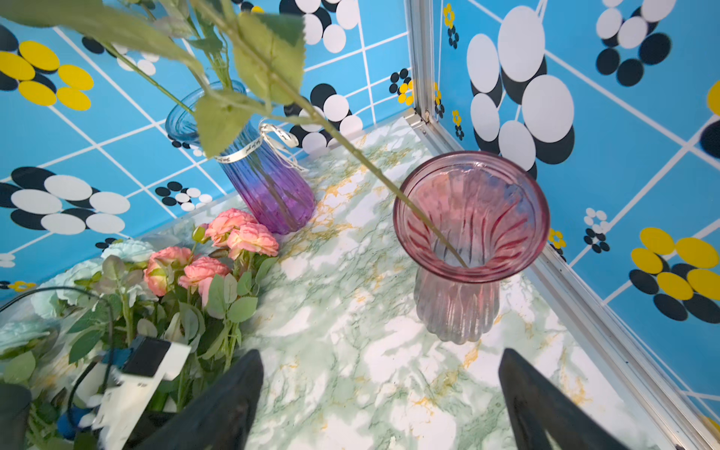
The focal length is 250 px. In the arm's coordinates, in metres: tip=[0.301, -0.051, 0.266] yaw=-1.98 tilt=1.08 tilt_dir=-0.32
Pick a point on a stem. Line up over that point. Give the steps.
Stem: pixel (238, 41)
Going straight down, the gripper lands at: (413, 395)
Offset right in the image ≈ -0.043 m
Offset up in the image ≈ 0.096 m
Image right, in the arm's axes = (cos(yaw), sin(yaw)) = (cos(-1.98), sin(-1.98)) = (-0.398, -0.917)
Image up, in the arm's axes = (-sin(yaw), cos(yaw)) = (0.917, -0.398)
Move = offset right × image right + offset up × image up = -0.043 × (-0.398, -0.917) + 0.096 × (0.917, -0.398) = (0.105, 0.001) m
Target = tip + move = (0.301, -0.051) + (0.105, 0.001) = (0.406, -0.050) m
Length of the move = √(0.105² + 0.001²) = 0.105 m
Lined up before the move (within 0.02 m)? 0.105 ≥ 0.02, so no
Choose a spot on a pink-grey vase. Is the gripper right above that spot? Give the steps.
Pink-grey vase: pixel (481, 180)
Going straight down, the gripper lands at: (413, 395)
Offset right in the image ≈ 0.072 m
Offset up in the image ≈ 0.118 m
Image right, in the arm's axes = (cos(yaw), sin(yaw)) = (cos(-1.98), sin(-1.98)) = (-0.398, -0.917)
Image up, in the arm's axes = (-sin(yaw), cos(yaw)) = (0.917, -0.398)
Move = offset right × image right + offset up × image up = 0.072 × (-0.398, -0.917) + 0.118 × (0.917, -0.398) = (0.080, -0.113) m
Target = tip + move = (0.301, -0.051) + (0.080, -0.113) = (0.381, -0.164) m
Length of the move = √(0.080² + (-0.113)²) = 0.138 m
Lined up (within 0.02 m)? 0.138 ≥ 0.02, so no
